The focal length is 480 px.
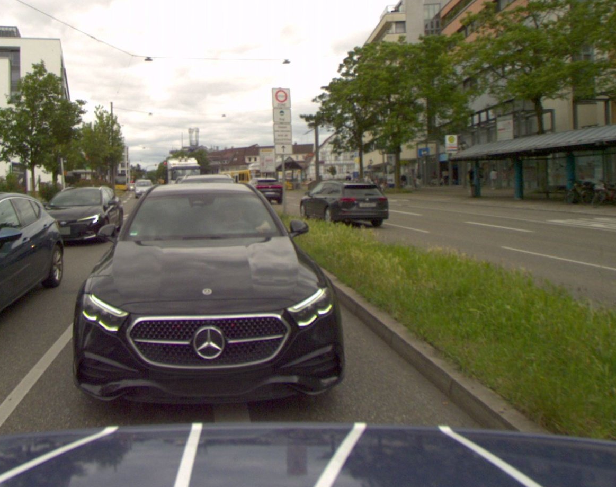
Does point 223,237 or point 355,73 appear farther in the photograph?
point 355,73

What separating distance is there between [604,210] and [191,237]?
22361mm

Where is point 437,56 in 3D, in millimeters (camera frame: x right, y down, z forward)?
(9220, -14141, 38066)

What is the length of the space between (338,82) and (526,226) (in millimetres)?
30849

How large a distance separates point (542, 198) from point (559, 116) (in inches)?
520

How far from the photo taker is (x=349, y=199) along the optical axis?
14.5 m

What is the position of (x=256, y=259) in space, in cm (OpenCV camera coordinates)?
(-49, 13, 421)

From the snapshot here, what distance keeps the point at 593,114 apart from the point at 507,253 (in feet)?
107

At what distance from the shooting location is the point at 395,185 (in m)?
49.5

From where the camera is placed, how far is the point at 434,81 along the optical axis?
3866 cm

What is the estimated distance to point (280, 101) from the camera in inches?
558

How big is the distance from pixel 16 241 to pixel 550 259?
10197 millimetres

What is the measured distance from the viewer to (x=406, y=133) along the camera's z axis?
3915cm

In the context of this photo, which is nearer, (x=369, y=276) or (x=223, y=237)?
(x=223, y=237)

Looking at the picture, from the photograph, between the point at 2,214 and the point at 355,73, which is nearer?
the point at 2,214

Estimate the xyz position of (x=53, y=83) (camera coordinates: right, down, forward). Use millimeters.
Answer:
(-15023, -9274, 25005)

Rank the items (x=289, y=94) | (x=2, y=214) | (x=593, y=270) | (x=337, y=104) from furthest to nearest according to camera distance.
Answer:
(x=337, y=104) > (x=289, y=94) > (x=593, y=270) > (x=2, y=214)

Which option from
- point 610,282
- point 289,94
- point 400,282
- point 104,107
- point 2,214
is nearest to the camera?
point 2,214

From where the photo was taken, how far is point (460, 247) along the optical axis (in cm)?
1251

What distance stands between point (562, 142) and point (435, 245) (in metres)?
15.6

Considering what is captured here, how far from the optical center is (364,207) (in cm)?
1432

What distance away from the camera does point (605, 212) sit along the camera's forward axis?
898 inches

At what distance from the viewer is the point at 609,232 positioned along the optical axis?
17.3 meters
